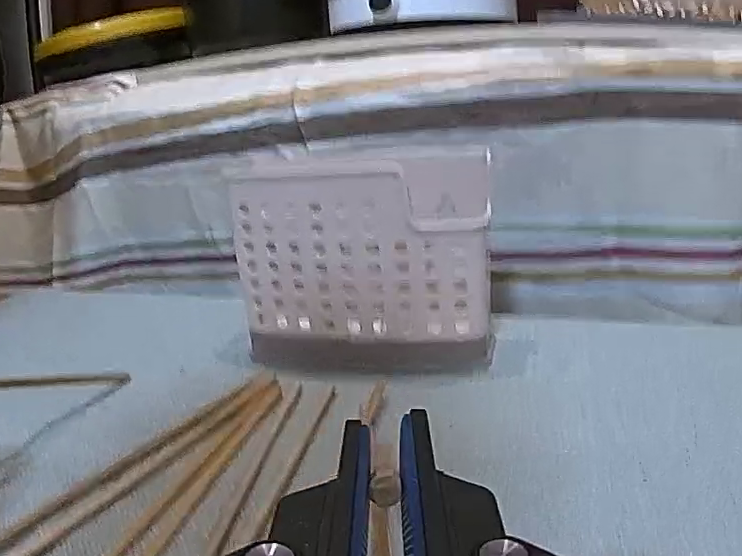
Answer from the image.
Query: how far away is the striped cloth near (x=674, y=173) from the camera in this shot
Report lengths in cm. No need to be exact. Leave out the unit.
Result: 50
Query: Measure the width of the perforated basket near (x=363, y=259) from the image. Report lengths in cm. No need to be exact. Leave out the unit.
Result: 18
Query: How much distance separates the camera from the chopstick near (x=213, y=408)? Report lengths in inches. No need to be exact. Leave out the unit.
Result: 15
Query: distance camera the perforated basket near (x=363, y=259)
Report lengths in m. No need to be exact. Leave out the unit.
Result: 0.41
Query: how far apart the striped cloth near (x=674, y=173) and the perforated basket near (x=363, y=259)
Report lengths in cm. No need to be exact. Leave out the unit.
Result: 30
